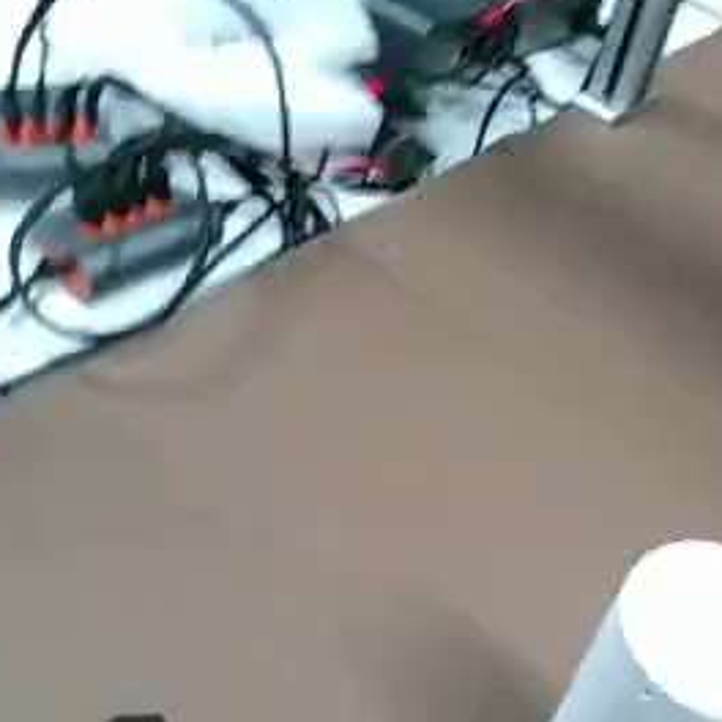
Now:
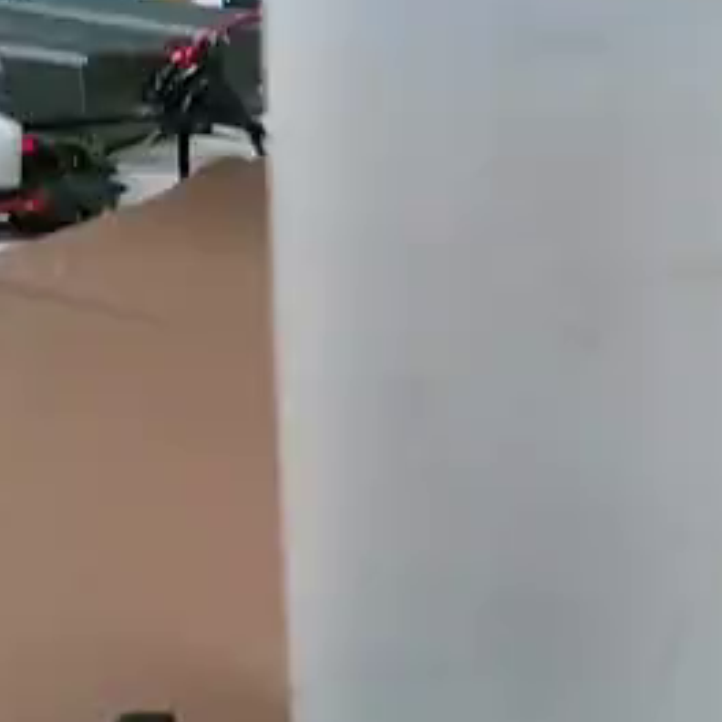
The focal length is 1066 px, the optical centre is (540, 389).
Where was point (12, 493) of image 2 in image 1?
[371, 456]
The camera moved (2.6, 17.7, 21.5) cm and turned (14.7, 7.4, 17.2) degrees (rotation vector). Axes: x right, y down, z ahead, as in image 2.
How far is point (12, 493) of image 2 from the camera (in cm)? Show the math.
In image 1: (371, 456)
Lens distortion: small
Without the rotation = (371, 456) rotated by (-14.7, -7.4, -17.2) degrees = (287, 818)
Shift in y = 818 - 493 = 325 px
Pixels from centre = 818 - 389 = 429 px
Depth = (focal length * move down - pixels from centre * move ahead) / shift = (1066 * 17.7 - 429 * 21.5) / 325 = (18868.2 - 9223.5) / 325 = 9644.7 / 325 = 29.7 cm
